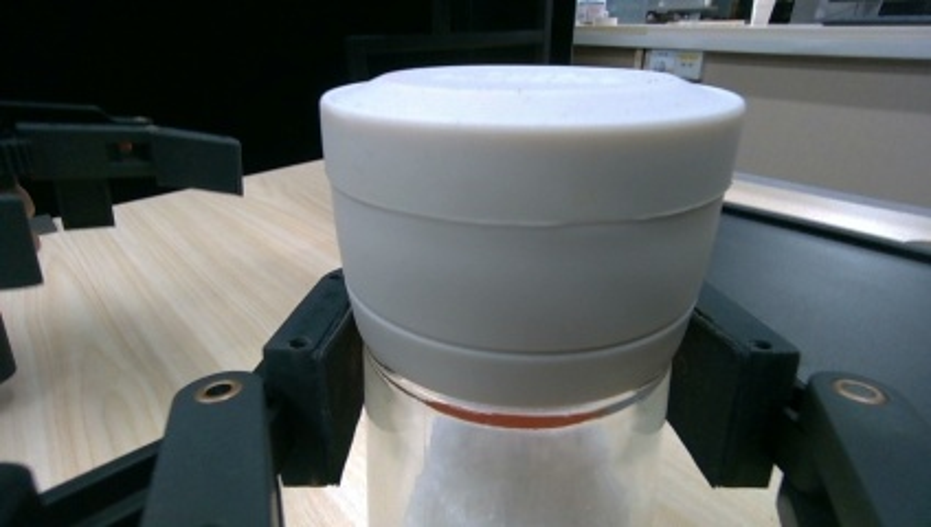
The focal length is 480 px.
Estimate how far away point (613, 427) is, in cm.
7.1
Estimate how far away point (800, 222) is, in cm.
36.6
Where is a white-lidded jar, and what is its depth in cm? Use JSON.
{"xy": [532, 178], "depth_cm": 5.0}
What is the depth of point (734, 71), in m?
1.45
